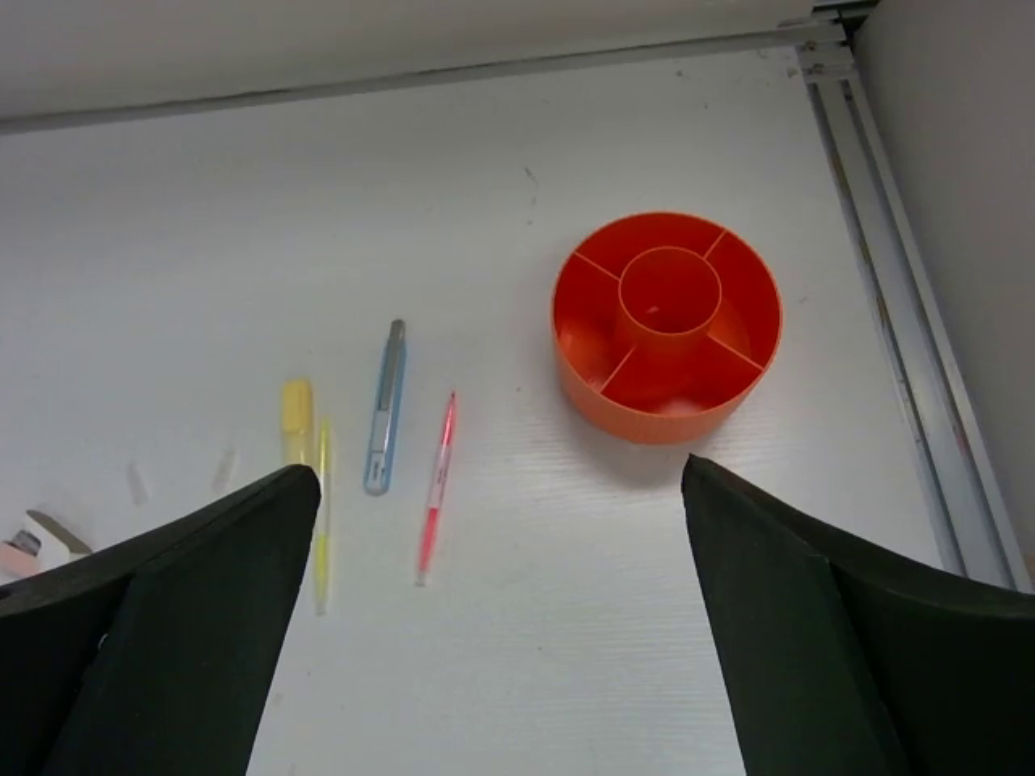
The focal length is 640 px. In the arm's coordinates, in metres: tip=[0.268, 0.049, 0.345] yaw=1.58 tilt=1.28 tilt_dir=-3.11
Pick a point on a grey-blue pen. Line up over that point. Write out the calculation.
Grey-blue pen: at (393, 362)
Spot straight below the gripper: (555, 601)
Gap right in the image ~ -0.122 m
Gap up in the image ~ 0.183 m
Image right, in the arm's axes = (cos(yaw), sin(yaw)) = (cos(1.58), sin(1.58)) = (-0.009, 1.000)
Image up, in the arm's axes = (-sin(yaw), cos(yaw)) = (-1.000, -0.009)
Move = gap right * image right + gap up * image up = -0.122 * (-0.009, 1.000) + 0.183 * (-1.000, -0.009) = (-0.182, -0.124) m
New position = tip + move = (0.268, 0.049) + (-0.182, -0.124) = (0.086, -0.075) m
Distance to move = sqrt((-0.182)**2 + (-0.124)**2) = 0.220 m
Lined up already (within 0.02 m)? 0.220 >= 0.02, so no
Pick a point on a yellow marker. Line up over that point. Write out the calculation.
Yellow marker: at (325, 427)
Spot straight below the gripper: (555, 601)
Gap right in the image ~ -0.175 m
Gap up in the image ~ 0.133 m
Image right, in the arm's axes = (cos(yaw), sin(yaw)) = (cos(1.58), sin(1.58)) = (-0.009, 1.000)
Image up, in the arm's axes = (-sin(yaw), cos(yaw)) = (-1.000, -0.009)
Move = gap right * image right + gap up * image up = -0.175 * (-0.009, 1.000) + 0.133 * (-1.000, -0.009) = (-0.131, -0.176) m
New position = tip + move = (0.268, 0.049) + (-0.131, -0.176) = (0.137, -0.127) m
Distance to move = sqrt((-0.131)**2 + (-0.176)**2) = 0.219 m
Lined up already (within 0.02 m)? 0.219 >= 0.02, so no
